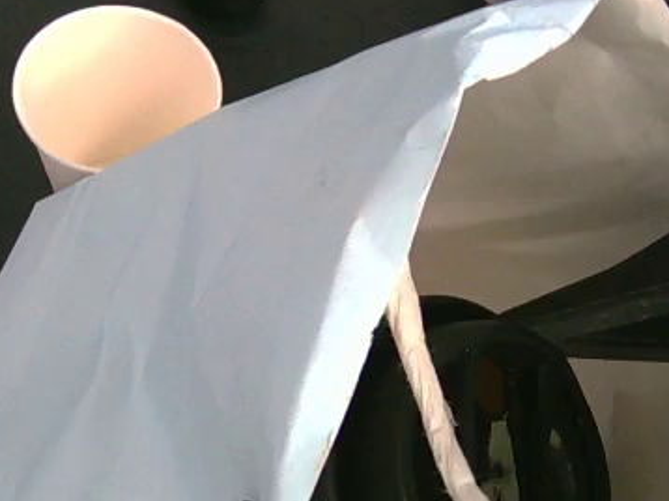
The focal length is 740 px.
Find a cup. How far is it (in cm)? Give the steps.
Position in the image: (111, 77)
Opposite edges: (20, 124), (193, 35)
Apparent span = sqrt((193 - 20)**2 + (124 - 35)**2) = 195 px
Physical span ~ 8.7 cm
Distance from the camera = focal length * physical span / apparent span = 740 * 8.7 / 195 = 33.0 cm
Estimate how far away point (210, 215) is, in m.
0.17
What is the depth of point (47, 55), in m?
0.32
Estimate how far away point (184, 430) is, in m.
0.14
